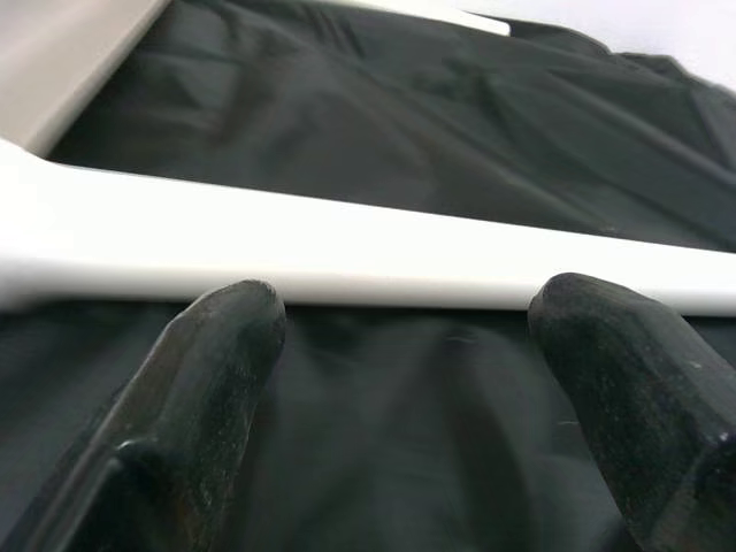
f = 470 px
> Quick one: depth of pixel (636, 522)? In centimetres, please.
approx. 6.7cm
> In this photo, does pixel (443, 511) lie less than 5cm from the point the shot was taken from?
no
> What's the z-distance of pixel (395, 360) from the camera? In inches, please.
approx. 5.9in
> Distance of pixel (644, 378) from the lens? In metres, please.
approx. 0.065m
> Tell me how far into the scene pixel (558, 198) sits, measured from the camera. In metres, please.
approx. 0.264m
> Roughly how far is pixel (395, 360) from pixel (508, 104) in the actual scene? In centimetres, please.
approx. 28.7cm
